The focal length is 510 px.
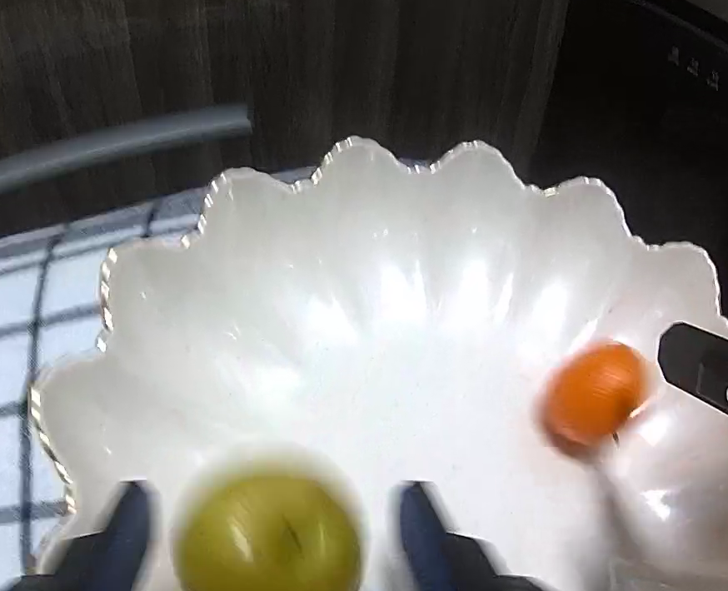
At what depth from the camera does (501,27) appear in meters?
0.587

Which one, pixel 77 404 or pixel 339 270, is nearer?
pixel 77 404

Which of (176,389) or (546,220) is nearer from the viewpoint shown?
(176,389)

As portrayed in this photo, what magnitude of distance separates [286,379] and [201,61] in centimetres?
41.2

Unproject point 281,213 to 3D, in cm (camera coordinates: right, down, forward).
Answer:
(-3.6, -3.7, 22.4)

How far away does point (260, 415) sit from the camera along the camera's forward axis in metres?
0.197

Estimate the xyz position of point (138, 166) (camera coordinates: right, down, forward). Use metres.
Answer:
(-0.245, -0.152, 0.523)

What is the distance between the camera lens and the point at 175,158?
0.538 metres

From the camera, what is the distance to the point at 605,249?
233 millimetres

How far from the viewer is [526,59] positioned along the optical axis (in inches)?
24.95

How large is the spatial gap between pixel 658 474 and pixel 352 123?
1.731 feet

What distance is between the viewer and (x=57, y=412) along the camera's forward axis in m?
0.127

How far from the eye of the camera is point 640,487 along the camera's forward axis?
0.614 ft

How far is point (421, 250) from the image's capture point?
0.822ft

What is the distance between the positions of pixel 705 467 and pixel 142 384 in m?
0.231

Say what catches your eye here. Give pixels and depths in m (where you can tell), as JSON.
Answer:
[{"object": "scalloped white bowl", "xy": [446, 293], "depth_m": 0.250}, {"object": "green fruit", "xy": [268, 557]}]

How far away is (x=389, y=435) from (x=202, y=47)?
17.65 inches

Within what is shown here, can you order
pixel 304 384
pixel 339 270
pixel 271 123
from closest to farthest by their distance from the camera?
pixel 304 384
pixel 339 270
pixel 271 123
